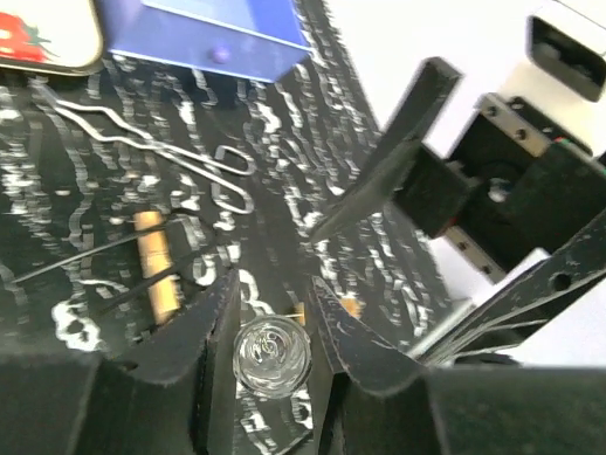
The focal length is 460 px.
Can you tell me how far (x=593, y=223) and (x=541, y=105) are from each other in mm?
67

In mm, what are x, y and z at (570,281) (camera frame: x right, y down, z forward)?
(123, 25, 214)

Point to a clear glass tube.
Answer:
(271, 354)

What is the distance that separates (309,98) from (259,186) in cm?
19.7

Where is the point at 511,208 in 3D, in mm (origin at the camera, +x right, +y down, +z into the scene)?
(111, -10, 247)

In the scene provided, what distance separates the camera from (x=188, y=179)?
0.459 meters

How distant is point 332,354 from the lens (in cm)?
8.4

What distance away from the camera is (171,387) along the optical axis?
0.040 meters

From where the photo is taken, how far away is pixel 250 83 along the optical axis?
57.4cm

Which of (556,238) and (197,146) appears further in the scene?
(197,146)

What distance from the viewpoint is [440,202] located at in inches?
11.02

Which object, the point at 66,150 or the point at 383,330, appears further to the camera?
the point at 383,330

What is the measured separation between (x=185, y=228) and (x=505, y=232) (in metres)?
0.287

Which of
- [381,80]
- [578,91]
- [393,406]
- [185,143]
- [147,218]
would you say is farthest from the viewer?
[381,80]

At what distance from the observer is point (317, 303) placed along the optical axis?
118 millimetres

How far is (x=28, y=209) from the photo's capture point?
0.340m

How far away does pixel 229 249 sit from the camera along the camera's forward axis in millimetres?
468

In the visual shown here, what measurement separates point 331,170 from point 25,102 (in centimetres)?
38.5
